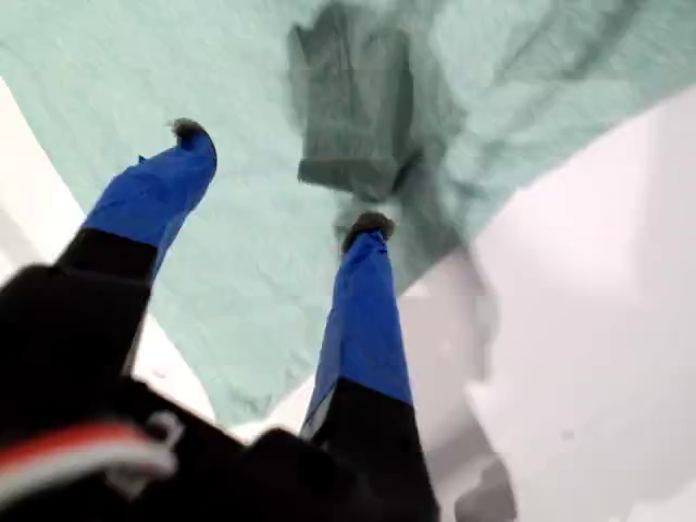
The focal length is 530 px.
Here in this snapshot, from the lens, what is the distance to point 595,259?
0.741 feet

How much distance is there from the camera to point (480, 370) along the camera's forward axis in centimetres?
27.3

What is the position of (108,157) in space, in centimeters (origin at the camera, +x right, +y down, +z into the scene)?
(-12.0, -5.3, 27.3)

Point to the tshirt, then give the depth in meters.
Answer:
[251,65], 0.222 meters

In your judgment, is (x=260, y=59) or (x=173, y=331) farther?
(x=173, y=331)

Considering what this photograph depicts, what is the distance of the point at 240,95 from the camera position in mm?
231

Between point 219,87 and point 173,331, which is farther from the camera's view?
point 173,331

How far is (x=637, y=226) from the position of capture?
0.702 ft

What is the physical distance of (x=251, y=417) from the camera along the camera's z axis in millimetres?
338

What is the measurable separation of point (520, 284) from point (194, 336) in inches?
7.38

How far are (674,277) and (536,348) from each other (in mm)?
66

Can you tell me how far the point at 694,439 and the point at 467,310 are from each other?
12.3cm

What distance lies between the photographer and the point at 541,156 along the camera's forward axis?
207mm

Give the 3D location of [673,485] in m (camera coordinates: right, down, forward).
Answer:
(0.165, 0.113, 0.270)

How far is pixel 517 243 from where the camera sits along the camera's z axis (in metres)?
0.23

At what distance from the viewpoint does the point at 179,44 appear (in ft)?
0.75

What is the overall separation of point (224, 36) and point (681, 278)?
0.21 meters
